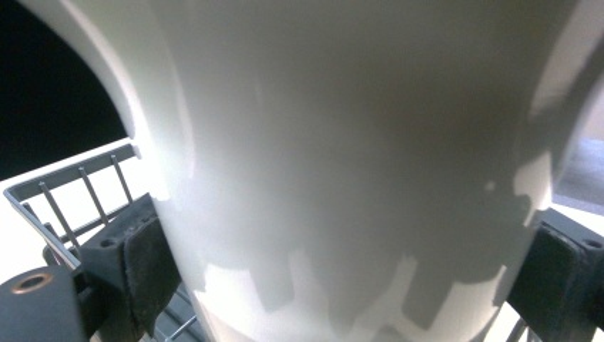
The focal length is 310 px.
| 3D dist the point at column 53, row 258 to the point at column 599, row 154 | 243.5 centimetres |
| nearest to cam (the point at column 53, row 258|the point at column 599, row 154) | the point at column 53, row 258 |
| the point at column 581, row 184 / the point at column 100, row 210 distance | 200.2 centimetres |
